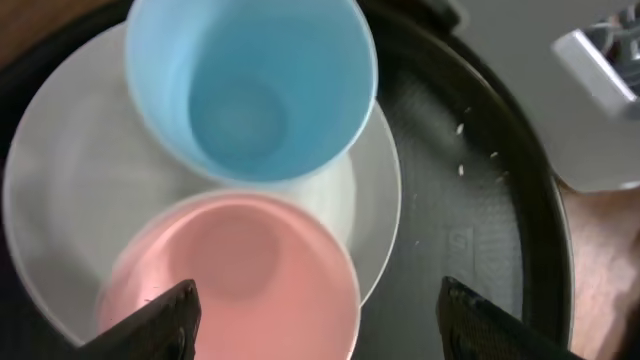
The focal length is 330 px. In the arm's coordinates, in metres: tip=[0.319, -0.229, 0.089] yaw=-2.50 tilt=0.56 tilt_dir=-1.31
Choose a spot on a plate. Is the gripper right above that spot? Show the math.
Plate: at (94, 179)
Where the gripper would land: (281, 247)
Offset right in the picture ≈ -0.096 m
Offset up in the picture ≈ 0.037 m
Picture right, in the arm's axes = (cos(yaw), sin(yaw)) = (cos(-2.50), sin(-2.50)) = (-0.801, -0.598)
Picture up, in the arm's axes = (-sin(yaw), cos(yaw)) = (0.598, -0.801)
Move = offset right × picture right + offset up × picture up = -0.096 × (-0.801, -0.598) + 0.037 × (0.598, -0.801) = (0.099, 0.028) m
Target = tip + move = (0.319, -0.229) + (0.099, 0.028) = (0.418, -0.201) m
Length of the move = √(0.099² + 0.028²) = 0.103 m
Lined up (within 0.02 m)? 0.103 ≥ 0.02, so no
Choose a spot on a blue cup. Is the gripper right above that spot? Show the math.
Blue cup: at (221, 118)
Where the gripper would land: (281, 247)
Offset right in the picture ≈ -0.035 m
Offset up in the picture ≈ 0.071 m
Picture right, in the arm's axes = (cos(yaw), sin(yaw)) = (cos(-2.50), sin(-2.50)) = (-0.801, -0.598)
Picture up, in the arm's axes = (-sin(yaw), cos(yaw)) = (0.598, -0.801)
Move = offset right × picture right + offset up × picture up = -0.035 × (-0.801, -0.598) + 0.071 × (0.598, -0.801) = (0.070, -0.036) m
Target = tip + move = (0.319, -0.229) + (0.070, -0.036) = (0.389, -0.265) m
Length of the move = √(0.070² + (-0.036)²) = 0.079 m
Lined up (within 0.02 m)? 0.079 ≥ 0.02, so no
